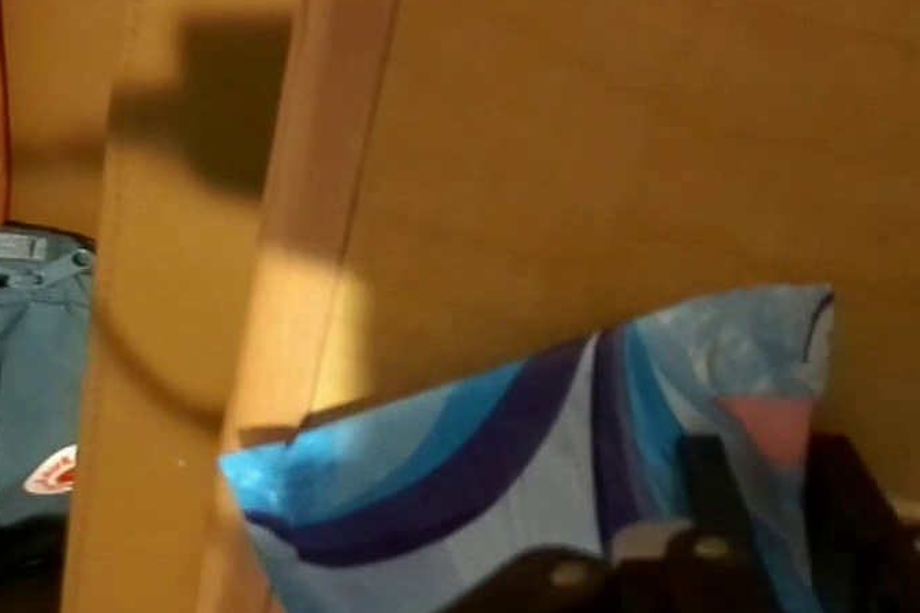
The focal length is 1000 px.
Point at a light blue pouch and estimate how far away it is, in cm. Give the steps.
Position in the image: (513, 462)
Endpoints: (250, 532), (800, 496)
Size in pixels = sqrt((800 - 250)^2 + (532 - 496)^2) = 551 px
True size ≈ 10.2 cm
Distance = focal length * true size / size in pixels = 1000 * 10.2 / 551 = 18.5 cm
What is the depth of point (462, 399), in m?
0.176
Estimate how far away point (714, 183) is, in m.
0.163
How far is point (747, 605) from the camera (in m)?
0.109
